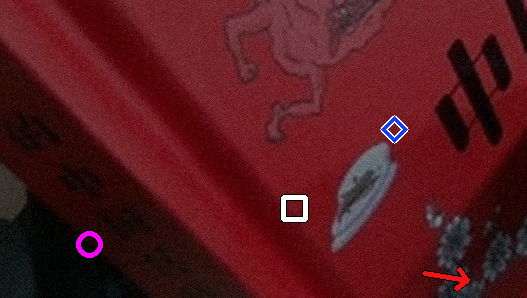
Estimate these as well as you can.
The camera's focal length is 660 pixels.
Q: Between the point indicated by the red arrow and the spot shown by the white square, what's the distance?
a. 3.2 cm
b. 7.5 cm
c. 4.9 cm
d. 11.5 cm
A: a
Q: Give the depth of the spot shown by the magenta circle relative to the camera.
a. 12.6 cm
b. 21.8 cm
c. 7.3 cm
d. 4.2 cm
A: c
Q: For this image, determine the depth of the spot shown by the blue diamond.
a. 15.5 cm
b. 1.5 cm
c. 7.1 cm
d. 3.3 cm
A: c
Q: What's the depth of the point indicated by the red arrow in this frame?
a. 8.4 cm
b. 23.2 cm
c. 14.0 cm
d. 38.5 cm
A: a
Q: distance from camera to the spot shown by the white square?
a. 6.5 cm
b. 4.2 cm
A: a
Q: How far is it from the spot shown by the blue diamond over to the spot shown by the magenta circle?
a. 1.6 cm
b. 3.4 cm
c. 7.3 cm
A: b
